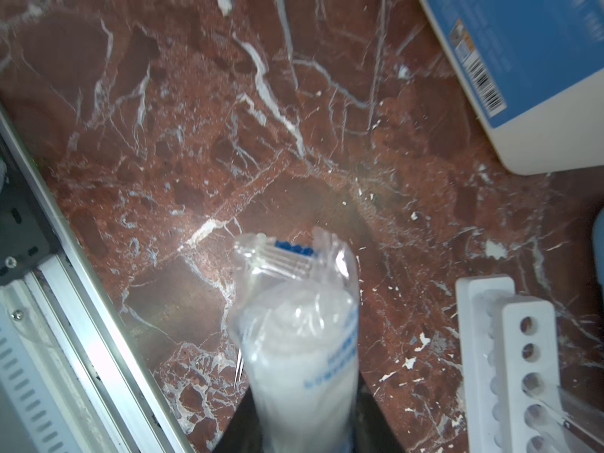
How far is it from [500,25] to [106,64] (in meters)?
0.330

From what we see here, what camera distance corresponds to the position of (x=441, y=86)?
0.233m

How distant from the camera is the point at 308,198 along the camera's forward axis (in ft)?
0.788

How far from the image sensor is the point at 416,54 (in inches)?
9.20

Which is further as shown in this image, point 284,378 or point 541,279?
point 541,279

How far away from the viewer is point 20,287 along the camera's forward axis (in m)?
0.251

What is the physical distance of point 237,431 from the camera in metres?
0.064

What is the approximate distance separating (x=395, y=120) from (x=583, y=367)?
27.0cm

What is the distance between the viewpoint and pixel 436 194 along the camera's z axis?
0.766 feet

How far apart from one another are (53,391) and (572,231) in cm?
51.0

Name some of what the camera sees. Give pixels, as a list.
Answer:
- bagged white blue-labelled bottle (300, 344)

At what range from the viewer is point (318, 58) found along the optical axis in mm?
239

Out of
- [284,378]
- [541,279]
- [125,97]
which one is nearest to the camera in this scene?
[284,378]

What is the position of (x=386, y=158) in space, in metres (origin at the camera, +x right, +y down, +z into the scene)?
(0.078, -0.059, 0.236)

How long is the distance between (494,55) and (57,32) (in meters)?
0.387

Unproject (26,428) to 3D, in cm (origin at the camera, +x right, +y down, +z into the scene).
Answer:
(-27.3, 18.8, 25.5)

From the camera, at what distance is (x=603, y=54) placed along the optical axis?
12.3 cm

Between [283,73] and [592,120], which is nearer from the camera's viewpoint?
[592,120]
